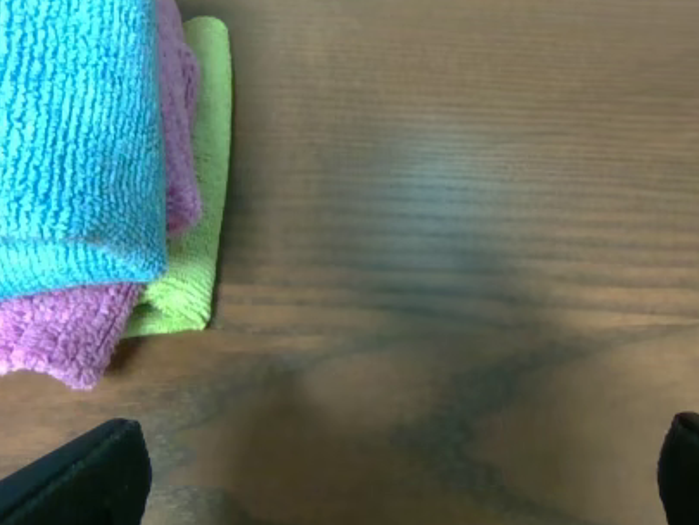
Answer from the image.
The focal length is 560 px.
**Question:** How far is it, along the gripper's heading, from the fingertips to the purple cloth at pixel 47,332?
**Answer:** about 1.8in

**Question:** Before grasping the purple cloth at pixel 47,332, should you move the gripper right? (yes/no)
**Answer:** no

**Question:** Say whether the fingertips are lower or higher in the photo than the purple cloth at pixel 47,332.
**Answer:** lower

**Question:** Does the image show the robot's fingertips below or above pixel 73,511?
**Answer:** above

